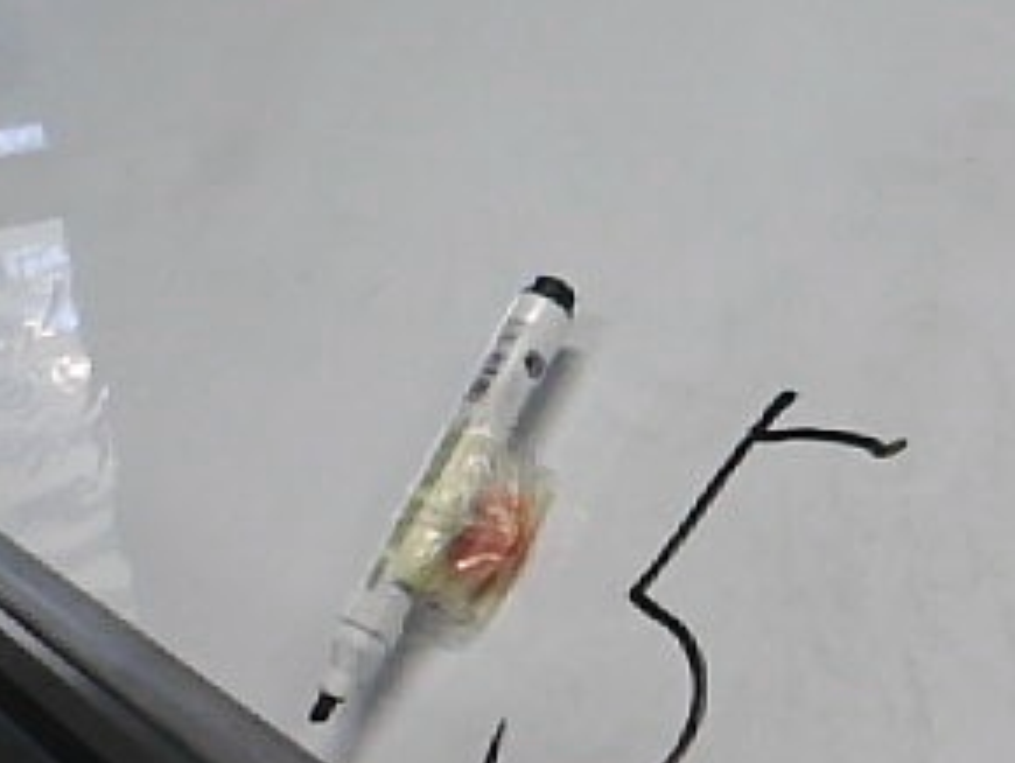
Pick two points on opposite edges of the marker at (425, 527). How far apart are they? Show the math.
Actual span ≈ 13.1 cm
Opposite edges: (319, 722), (562, 280)
Apparent span = √((562 − 319)² + (722 − 280)²) = 504 px
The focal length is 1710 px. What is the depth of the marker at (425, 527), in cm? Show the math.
Depth = focal length × actual span / apparent span = 1710 × 13.1 / 504 = 44.4 cm
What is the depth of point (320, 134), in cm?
60.3
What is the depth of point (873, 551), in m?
0.375
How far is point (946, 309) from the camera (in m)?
0.396
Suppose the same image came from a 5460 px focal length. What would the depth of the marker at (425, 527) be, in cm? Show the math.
Depth = focal length × actual span / apparent span = 5460 × 13.1 / 504 = 141.9 cm
